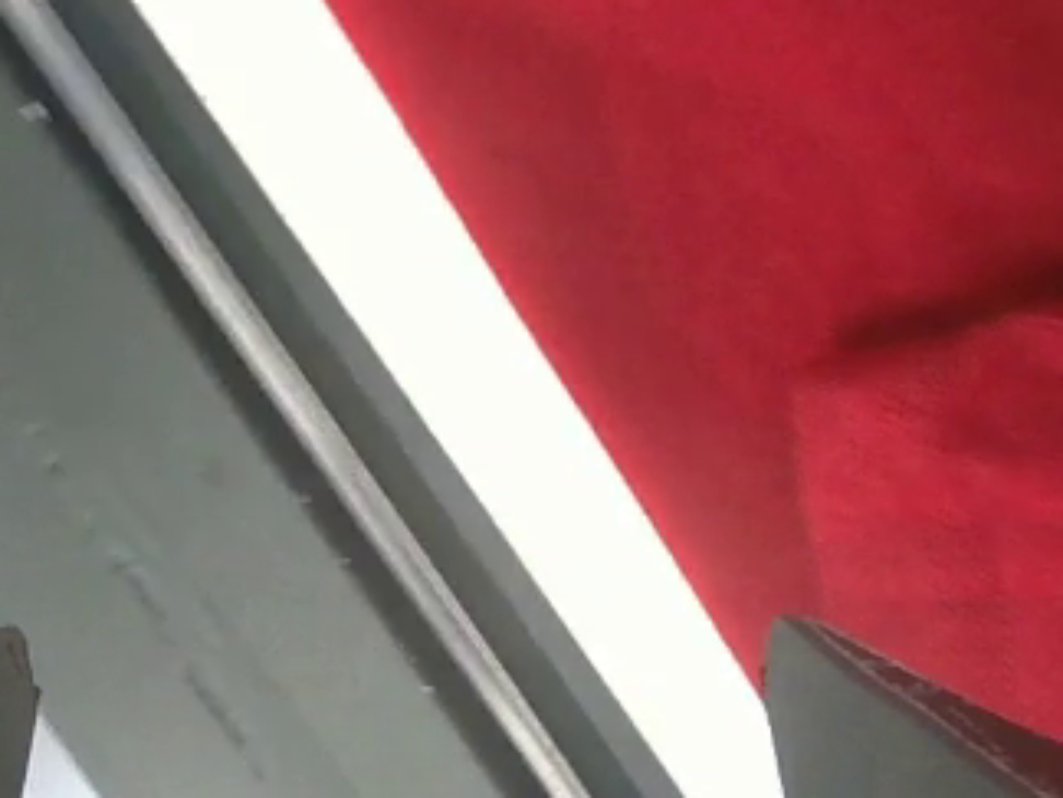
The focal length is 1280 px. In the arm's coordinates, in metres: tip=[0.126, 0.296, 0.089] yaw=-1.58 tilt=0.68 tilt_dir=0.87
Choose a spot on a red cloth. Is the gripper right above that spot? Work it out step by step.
Red cloth: pixel (910, 93)
Spot straight below the gripper: (645, 434)
Offset right in the image ≈ 0.032 m
Offset up in the image ≈ 0.055 m
Image right, in the arm's axes = (cos(yaw), sin(yaw)) = (cos(-1.58), sin(-1.58)) = (-0.009, -1.000)
Image up, in the arm's axes = (-sin(yaw), cos(yaw)) = (1.000, -0.009)
Move = offset right × image right + offset up × image up = 0.032 × (-0.009, -1.000) + 0.055 × (1.000, -0.009) = (0.055, -0.032) m
Goal = tip + move = (0.126, 0.296) + (0.055, -0.032) = (0.181, 0.264) m
Length of the move = √(0.055² + (-0.032)²) = 0.064 m
Lined up (within 0.02 m)? 0.064 ≥ 0.02, so no
